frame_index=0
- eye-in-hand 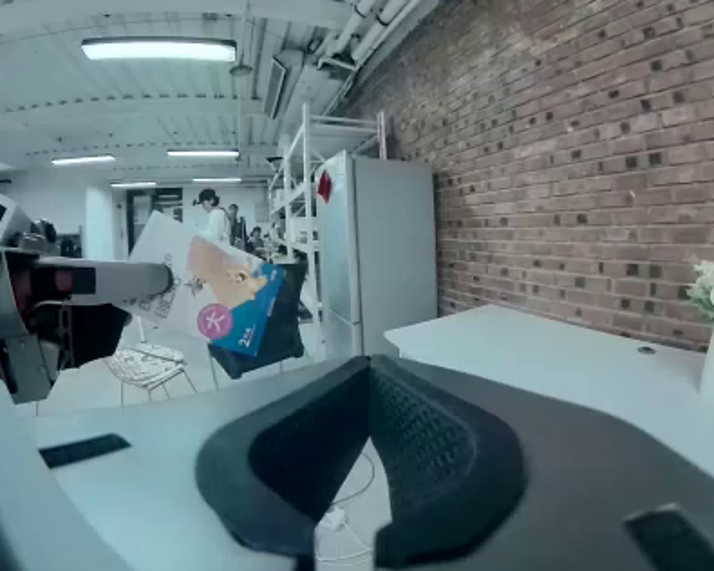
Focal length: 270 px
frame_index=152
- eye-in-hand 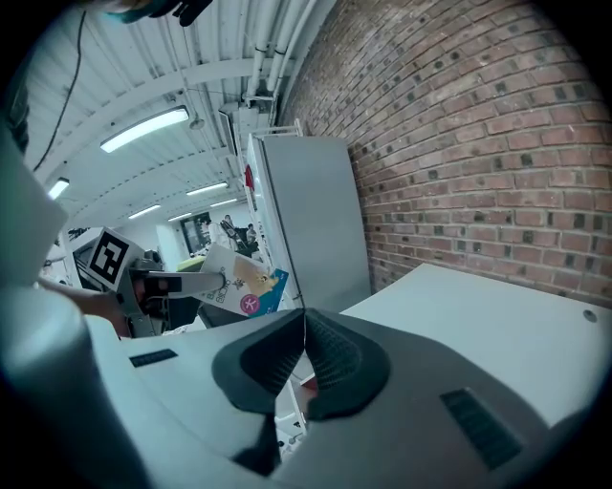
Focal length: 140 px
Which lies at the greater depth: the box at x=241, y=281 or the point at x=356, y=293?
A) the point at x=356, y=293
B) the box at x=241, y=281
A) the point at x=356, y=293

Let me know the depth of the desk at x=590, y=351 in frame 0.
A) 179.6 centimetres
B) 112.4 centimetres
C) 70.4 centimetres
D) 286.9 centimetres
C) 70.4 centimetres

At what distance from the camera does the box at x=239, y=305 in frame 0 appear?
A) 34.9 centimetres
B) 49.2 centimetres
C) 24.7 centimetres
C) 24.7 centimetres

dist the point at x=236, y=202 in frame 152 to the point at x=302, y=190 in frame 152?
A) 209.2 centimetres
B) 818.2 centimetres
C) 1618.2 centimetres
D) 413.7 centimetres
D) 413.7 centimetres

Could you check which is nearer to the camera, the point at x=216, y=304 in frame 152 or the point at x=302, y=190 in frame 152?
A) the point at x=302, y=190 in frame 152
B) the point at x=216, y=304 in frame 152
B) the point at x=216, y=304 in frame 152

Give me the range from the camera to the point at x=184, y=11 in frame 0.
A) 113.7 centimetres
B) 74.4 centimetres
A) 113.7 centimetres

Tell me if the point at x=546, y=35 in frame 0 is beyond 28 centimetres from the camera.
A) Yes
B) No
A) Yes

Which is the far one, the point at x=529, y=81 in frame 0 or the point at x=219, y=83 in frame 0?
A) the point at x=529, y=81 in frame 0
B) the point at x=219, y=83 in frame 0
B) the point at x=219, y=83 in frame 0

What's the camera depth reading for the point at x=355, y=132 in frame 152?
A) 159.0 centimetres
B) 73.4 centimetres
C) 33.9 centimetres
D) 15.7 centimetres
B) 73.4 centimetres

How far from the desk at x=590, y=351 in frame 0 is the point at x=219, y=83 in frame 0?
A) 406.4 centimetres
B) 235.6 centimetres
A) 406.4 centimetres

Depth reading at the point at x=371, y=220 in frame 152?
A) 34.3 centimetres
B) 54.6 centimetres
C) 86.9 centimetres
C) 86.9 centimetres

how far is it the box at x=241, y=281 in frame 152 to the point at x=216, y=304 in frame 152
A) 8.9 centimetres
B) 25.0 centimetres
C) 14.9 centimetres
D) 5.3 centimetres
D) 5.3 centimetres

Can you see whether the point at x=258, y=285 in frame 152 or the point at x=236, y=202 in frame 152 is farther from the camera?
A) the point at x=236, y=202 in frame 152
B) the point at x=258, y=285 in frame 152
A) the point at x=236, y=202 in frame 152

